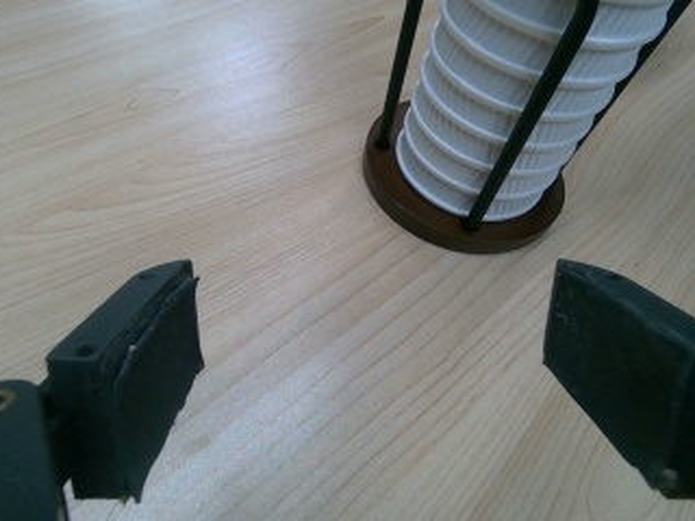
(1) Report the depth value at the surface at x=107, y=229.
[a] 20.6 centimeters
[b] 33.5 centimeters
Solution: [a]
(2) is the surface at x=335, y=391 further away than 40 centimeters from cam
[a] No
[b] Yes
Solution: [a]
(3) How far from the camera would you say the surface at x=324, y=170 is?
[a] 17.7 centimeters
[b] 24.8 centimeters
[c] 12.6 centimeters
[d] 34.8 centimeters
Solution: [b]
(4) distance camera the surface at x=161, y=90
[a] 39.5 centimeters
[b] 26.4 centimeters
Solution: [b]
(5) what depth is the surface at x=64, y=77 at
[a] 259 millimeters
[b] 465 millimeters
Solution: [a]
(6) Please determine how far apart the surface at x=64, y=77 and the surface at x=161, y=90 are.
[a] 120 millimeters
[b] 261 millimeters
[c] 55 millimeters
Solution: [c]
